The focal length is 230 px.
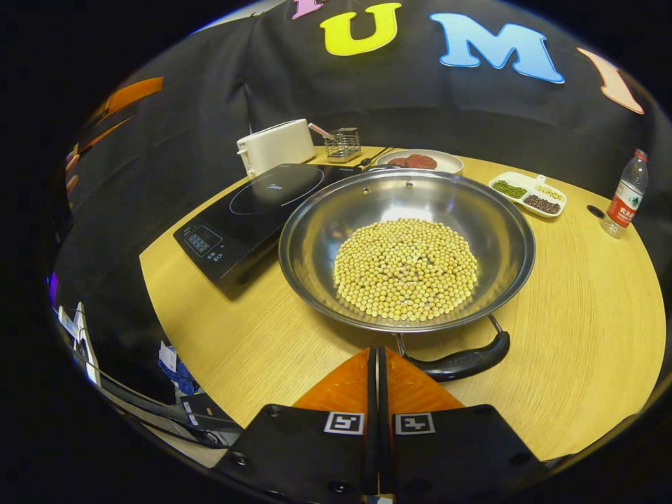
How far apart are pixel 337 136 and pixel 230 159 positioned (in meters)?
0.795

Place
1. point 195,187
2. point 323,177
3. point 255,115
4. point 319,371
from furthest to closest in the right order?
point 195,187, point 255,115, point 323,177, point 319,371

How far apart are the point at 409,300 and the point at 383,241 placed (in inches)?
3.95

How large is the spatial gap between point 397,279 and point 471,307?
0.289 ft

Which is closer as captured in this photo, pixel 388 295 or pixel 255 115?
pixel 388 295

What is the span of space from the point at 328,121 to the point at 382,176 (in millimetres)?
628

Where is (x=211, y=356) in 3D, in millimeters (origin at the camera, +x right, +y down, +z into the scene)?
(-165, 144, 224)

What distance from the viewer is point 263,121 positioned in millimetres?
829

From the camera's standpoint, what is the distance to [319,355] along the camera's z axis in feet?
0.677

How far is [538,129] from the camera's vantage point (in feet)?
1.068

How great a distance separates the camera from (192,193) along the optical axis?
107.1 centimetres

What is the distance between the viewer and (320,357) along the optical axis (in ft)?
0.672

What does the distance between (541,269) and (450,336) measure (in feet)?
0.580

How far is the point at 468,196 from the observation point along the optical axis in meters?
0.254

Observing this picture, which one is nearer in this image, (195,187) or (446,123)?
(446,123)

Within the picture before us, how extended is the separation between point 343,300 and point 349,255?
0.070 m

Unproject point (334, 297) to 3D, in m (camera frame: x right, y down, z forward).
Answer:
(-0.002, 0.054, 0.236)

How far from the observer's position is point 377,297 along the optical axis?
0.229 meters

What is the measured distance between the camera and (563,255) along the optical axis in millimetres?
207

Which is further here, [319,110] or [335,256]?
[319,110]

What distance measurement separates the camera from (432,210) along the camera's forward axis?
292 mm

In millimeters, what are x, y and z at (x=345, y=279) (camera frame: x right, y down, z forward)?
(10, 36, 255)

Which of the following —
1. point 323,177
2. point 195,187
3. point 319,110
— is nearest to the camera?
point 323,177
